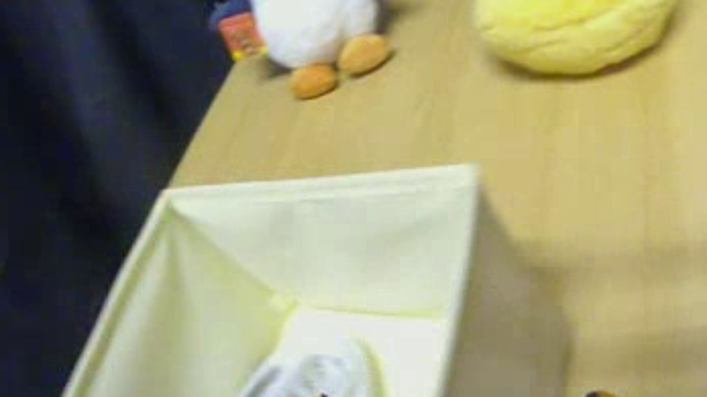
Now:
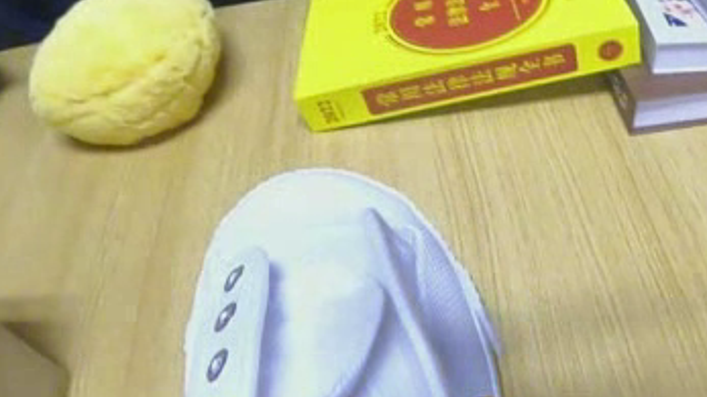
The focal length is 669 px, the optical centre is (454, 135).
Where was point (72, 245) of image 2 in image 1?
[549, 183]
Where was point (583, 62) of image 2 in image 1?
out of view
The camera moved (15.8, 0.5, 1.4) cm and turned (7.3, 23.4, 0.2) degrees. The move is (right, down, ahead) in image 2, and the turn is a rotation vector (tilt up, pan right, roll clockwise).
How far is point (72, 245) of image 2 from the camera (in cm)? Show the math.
Same point in image 1: (549, 183)
Lens distortion: too large to triangulate
Depth ≈ 42.8 cm
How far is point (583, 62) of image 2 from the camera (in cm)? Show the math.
Same point in image 1: out of view, so can't triangulate
Depth ≈ 46.0 cm
